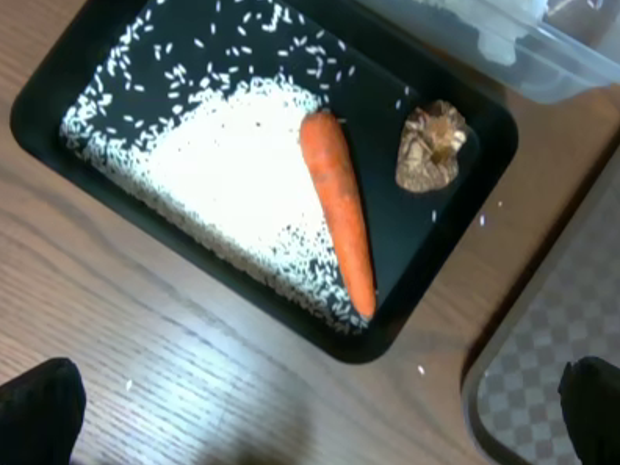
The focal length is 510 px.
Which way should the camera pan to bring the shallow black tray @ (414, 241) to the middle of the frame: left or right?
Right

In a top-bottom mirrored copy of this photo, which side shows the shallow black tray @ (414, 241), left or right?
Right

